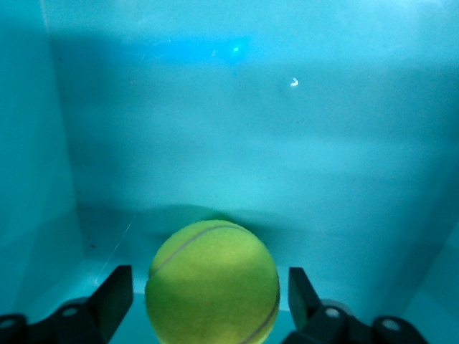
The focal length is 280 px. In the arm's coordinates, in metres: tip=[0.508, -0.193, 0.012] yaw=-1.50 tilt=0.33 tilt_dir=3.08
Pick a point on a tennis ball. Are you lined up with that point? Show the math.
Tennis ball: at (213, 282)
Spot straight below the gripper: (215, 257)
Gap right in the image ≈ 0.004 m
Gap up in the image ≈ 0.023 m, ignoring height (the point only appears below the landing spot because of the viewpoint)
Image right, in the arm's axes = (cos(yaw), sin(yaw)) = (cos(-1.50), sin(-1.50)) = (0.071, -0.997)
Image up, in the arm's axes = (-sin(yaw), cos(yaw)) = (0.997, 0.071)
Move = gap right × image right + gap up × image up = 0.004 × (0.071, -0.997) + 0.023 × (0.997, 0.071) = (0.023, -0.002) m
Goal = tip + move = (0.508, -0.193) + (0.023, -0.002) = (0.531, -0.195) m
Distance to move = √(0.023² + (-0.002)²) = 0.023 m
Lined up (within 0.02 m)? 0.023 ≥ 0.02, so no
